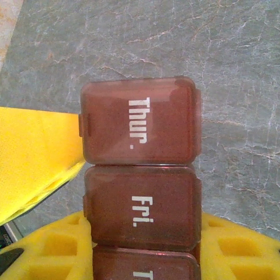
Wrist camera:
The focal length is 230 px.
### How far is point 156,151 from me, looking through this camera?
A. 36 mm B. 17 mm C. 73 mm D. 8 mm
C.

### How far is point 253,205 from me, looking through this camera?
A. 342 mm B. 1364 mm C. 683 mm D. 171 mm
D.

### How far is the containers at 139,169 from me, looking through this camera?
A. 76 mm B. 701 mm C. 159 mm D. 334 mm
A.

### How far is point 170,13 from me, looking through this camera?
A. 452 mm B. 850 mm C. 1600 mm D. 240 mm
D.

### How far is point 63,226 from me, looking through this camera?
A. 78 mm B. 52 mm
A.

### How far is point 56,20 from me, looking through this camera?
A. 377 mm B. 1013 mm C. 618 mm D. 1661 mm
A.

